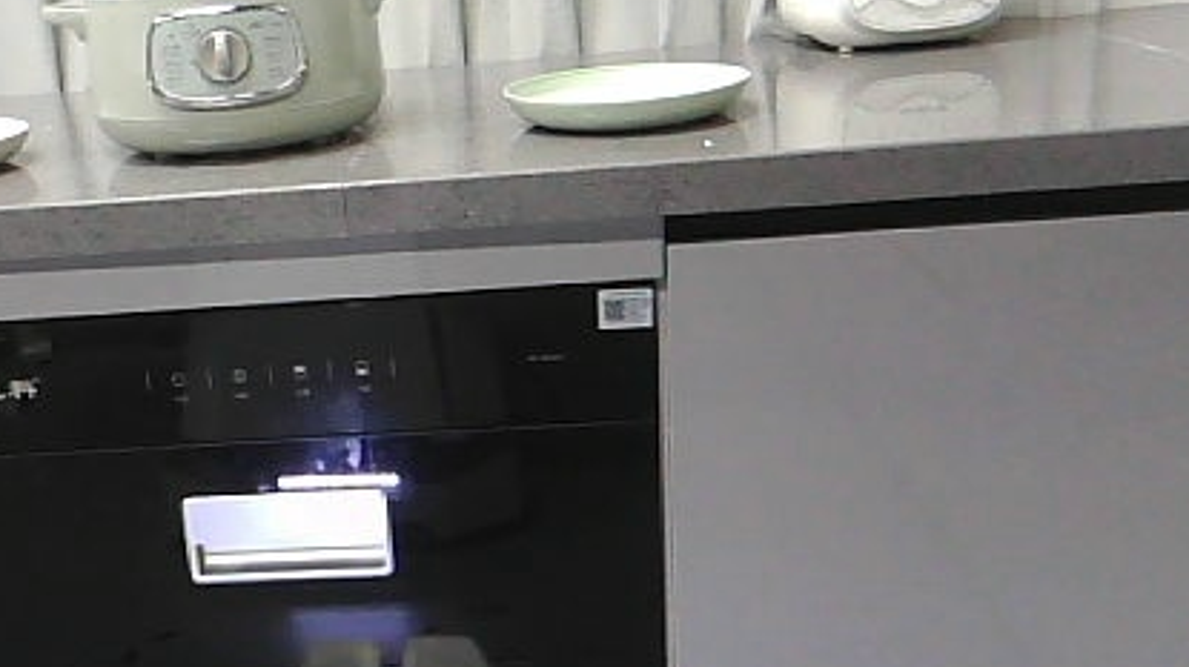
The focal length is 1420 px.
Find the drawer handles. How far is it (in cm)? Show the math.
Pixel: (293, 536)
Edge pixels: (184, 541), (390, 531)
Size in pixels = sqrt((390 - 184)^2 + (541 - 531)^2) = 206 px
True size ≈ 16.6 cm
Distance from the camera = focal length * true size / size in pixels = 1420 * 16.6 / 206 = 114.4 cm
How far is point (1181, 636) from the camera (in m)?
1.099
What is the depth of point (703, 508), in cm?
109.3
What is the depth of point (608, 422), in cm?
107.9
